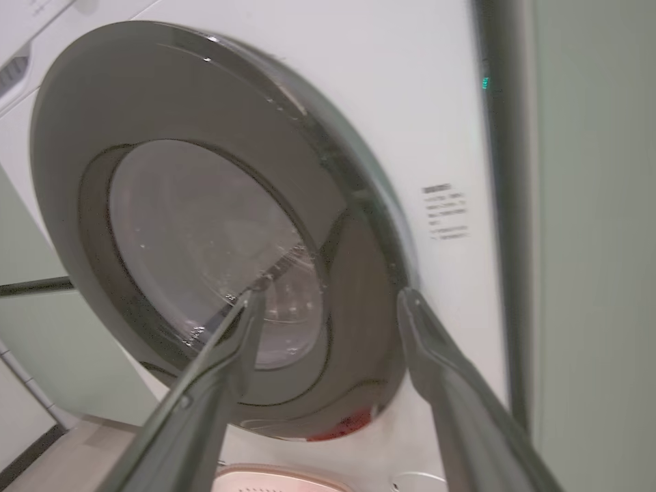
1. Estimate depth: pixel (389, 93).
24.8 centimeters
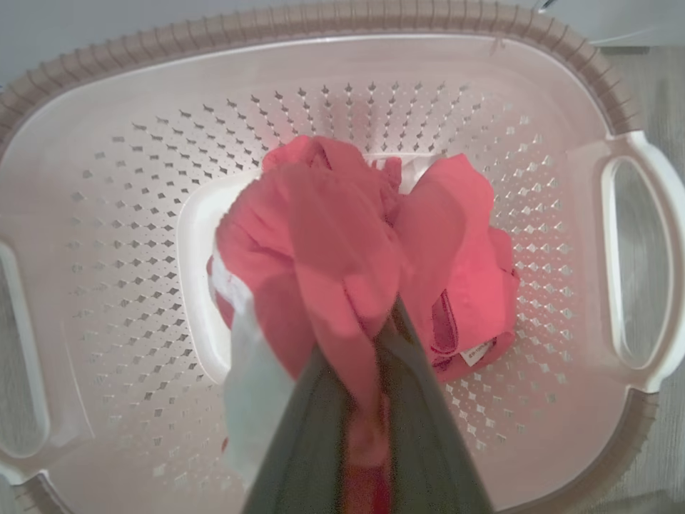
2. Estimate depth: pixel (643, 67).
28.9 centimeters
